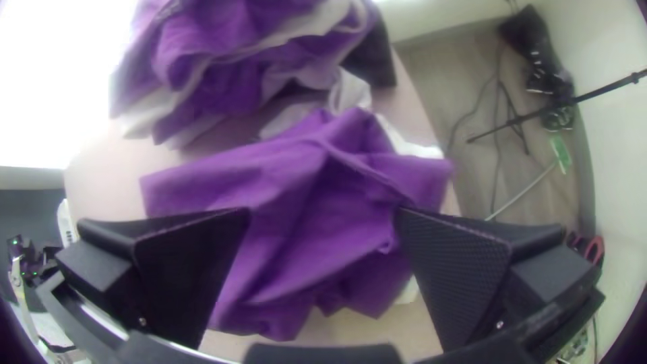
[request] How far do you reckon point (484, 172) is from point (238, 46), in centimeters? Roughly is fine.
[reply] ~117 centimeters
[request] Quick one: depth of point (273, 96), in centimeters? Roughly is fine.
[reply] The depth is 25 centimeters.
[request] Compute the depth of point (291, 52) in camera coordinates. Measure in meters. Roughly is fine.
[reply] 0.18 meters.
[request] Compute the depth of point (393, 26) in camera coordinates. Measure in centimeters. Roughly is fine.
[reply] It's about 87 centimeters away.
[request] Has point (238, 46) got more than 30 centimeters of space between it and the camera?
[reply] no
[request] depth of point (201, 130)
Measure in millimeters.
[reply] I'd estimate 268 millimeters.
